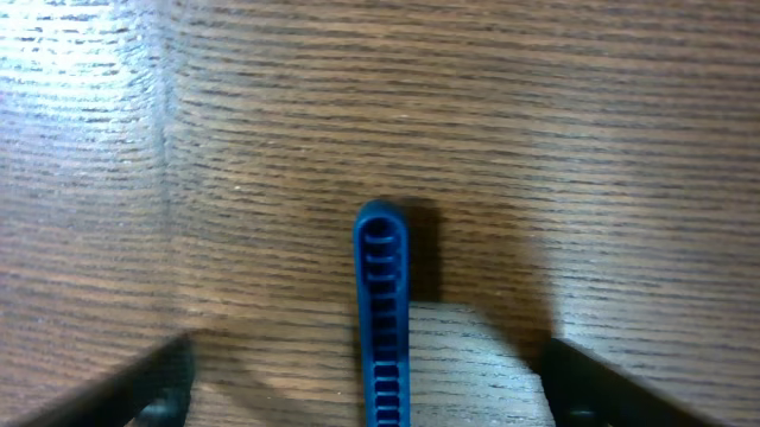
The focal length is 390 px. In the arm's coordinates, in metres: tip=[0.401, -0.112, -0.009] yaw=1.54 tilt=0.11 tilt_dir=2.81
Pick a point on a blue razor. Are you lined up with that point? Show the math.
Blue razor: pixel (382, 279)
Going straight down, the gripper lands at: (375, 353)
Gap right in the picture ≈ 0.001 m
Gap up in the picture ≈ 0.026 m
Picture right, in the arm's axes = (cos(yaw), sin(yaw)) = (cos(1.54), sin(1.54)) = (0.031, 1.000)
Picture up, in the arm's axes = (-sin(yaw), cos(yaw)) = (-1.000, 0.031)
Move = gap right * picture right + gap up * picture up = 0.001 * (0.031, 1.000) + 0.026 * (-1.000, 0.031) = (-0.026, 0.002) m
New position = tip + move = (0.401, -0.112) + (-0.026, 0.002) = (0.375, -0.110) m
Length of the move = sqrt((-0.026)^2 + 0.002^2) = 0.026 m
Lined up (within 0.02 m)? 0.026 >= 0.02, so no
